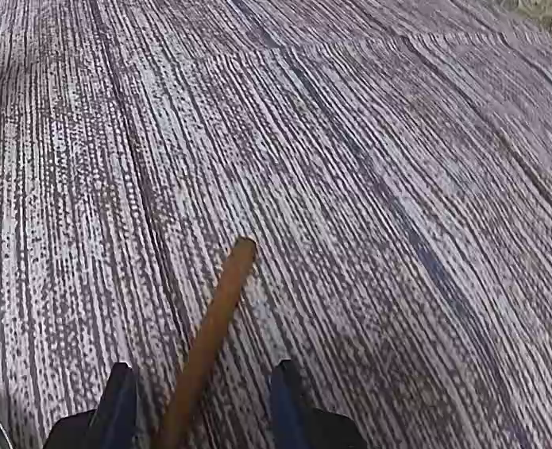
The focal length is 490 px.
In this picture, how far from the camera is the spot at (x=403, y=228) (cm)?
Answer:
16.9 cm
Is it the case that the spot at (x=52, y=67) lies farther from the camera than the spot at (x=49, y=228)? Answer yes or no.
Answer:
yes
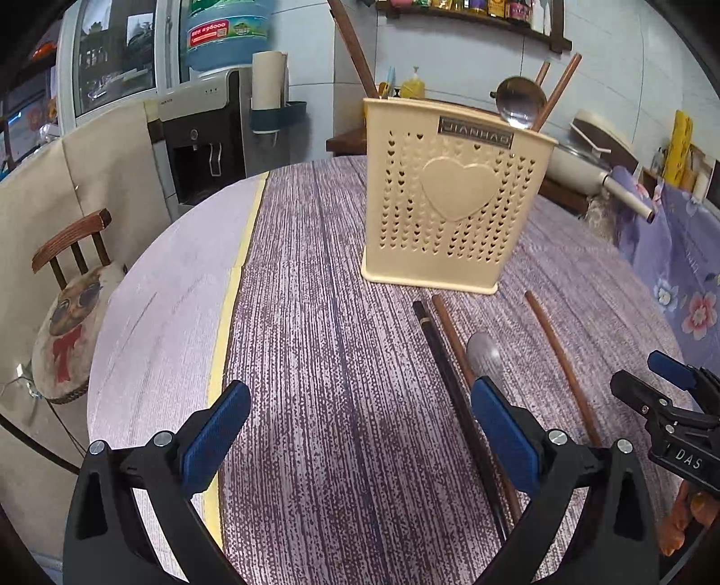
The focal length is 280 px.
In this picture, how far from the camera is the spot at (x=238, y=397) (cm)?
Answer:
9.8 cm
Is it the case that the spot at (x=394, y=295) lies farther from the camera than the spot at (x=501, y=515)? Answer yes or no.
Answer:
yes
